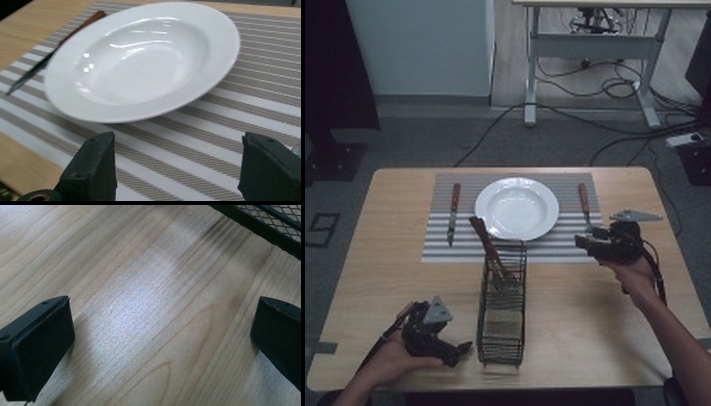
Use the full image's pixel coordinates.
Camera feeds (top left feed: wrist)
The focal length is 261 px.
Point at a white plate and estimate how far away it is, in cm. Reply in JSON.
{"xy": [142, 53], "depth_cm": 32.3}
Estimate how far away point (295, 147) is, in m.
0.20
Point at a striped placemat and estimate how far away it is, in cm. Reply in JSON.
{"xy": [262, 42], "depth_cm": 29.5}
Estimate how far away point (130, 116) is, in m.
0.21
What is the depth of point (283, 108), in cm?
22.8
